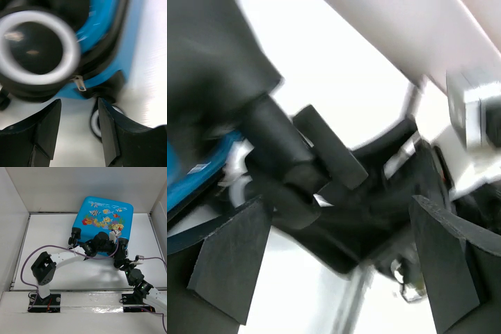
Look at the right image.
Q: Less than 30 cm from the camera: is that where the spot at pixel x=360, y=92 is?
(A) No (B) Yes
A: A
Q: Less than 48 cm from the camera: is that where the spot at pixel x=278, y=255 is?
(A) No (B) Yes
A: B
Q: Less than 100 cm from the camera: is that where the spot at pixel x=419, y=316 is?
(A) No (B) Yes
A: B
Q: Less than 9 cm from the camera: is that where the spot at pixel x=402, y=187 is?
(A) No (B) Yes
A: A
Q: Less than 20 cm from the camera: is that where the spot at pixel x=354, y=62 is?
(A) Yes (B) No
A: B
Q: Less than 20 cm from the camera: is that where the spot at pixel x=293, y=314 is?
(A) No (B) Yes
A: A
